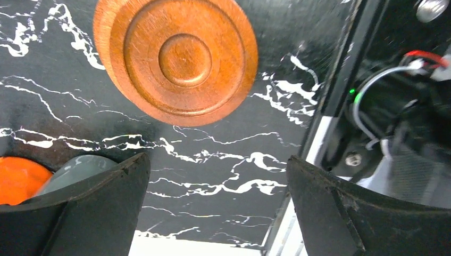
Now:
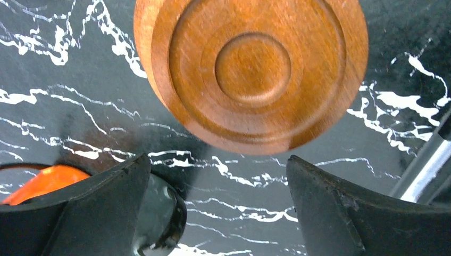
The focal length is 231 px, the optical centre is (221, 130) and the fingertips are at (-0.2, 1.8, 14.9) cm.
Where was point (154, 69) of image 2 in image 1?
[111, 59]
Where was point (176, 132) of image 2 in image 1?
[129, 117]
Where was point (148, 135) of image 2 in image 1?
[103, 121]
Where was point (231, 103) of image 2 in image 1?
[171, 86]
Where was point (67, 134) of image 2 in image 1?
[20, 124]
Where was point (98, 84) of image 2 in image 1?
[56, 74]
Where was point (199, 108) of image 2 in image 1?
[148, 89]
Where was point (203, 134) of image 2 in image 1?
[151, 111]
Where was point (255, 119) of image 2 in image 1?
[190, 98]
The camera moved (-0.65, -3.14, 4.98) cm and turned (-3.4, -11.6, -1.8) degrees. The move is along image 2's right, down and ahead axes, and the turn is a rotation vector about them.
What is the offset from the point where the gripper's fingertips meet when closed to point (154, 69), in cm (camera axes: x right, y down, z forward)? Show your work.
In image 1: (111, 59)
Lens distortion: small
Corrected for the turn = (111, 59) rotated by (3.4, 11.6, 1.8) degrees = (165, 47)
Parallax in y = 47 − 69 = -22 px
Pixels from centre = 47 − 130 = -83 px
Depth = (focal length × move down − pixels from centre × move ahead) / parallax = (231 × (-3.14) − (-83) × 4.98) / (-22) = (-725.34 − (-413.34)) / (-22) = -312 / (-22) = 14.2 cm
Right of the camera = (x − centre x) × depth / focal length = (154 − 221) × 14.2 / 231 = -4.1 cm
Down from the camera = (y − centre y) × depth / focal length = (69 − 130) × 14.2 / 231 = -3.7 cm
From the fingertips = (right, down, depth) − fingertips = (-4.1, -3.7, 14.2) − (-0.2, 1.8, 14.9) = (-3.9, -5.5, -0.7) cm
Between the fingers? no
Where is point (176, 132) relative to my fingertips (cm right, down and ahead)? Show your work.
In image 1: (129, 117)
Lens distortion: small
Corrected for the turn = (129, 117) rotated by (3.4, 11.6, 1.8) degrees = (180, 102)
Parallax in y = 102 − 132 = -30 px
Pixels from centre = 102 − 130 = -28 px
Depth = (focal length × move down − pixels from centre × move ahead) / parallax = (231 × (-3.14) − (-28) × 4.98) / (-30) = (-725.34 − (-139.44)) / (-30) = -585.9 / (-30) = 19.5 cm
Right of the camera = (x − centre x) × depth / focal length = (176 − 221) × 19.5 / 231 = -3.8 cm
Down from the camera = (y − centre y) × depth / focal length = (132 − 130) × 19.5 / 231 = 0.2 cm
From the fingertips = (right, down, depth) − fingertips = (-3.8, 0.2, 19.5) − (-0.2, 1.8, 14.9) = (-3.6, -1.6, 4.6) cm
Between the fingers? no
